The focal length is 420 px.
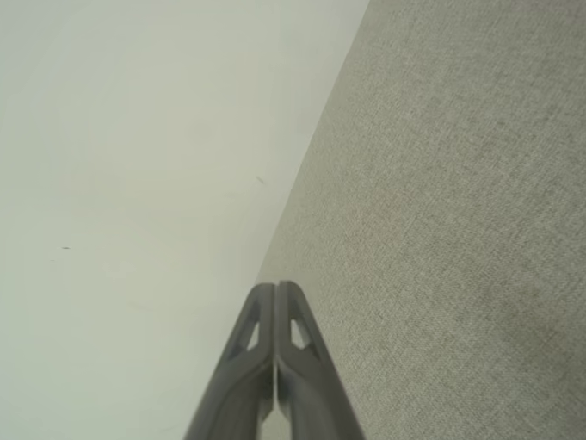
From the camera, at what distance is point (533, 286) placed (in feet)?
0.549

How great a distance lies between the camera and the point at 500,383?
0.164 m

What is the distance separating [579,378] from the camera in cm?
13.7

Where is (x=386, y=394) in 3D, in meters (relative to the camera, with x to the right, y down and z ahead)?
(0.052, 0.096, 0.222)

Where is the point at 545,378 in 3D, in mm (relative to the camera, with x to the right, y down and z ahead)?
(94, 58, 148)

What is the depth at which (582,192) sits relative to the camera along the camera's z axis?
0.530 ft

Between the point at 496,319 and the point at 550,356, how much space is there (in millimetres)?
29

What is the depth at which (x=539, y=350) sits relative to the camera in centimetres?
15.5

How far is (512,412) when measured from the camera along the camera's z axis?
0.154 meters

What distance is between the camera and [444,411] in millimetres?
183

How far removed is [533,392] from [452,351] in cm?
4.4

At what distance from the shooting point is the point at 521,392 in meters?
0.154

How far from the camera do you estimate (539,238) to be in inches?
6.77

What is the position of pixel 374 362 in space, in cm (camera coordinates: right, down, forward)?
(4.8, 8.2, 23.7)
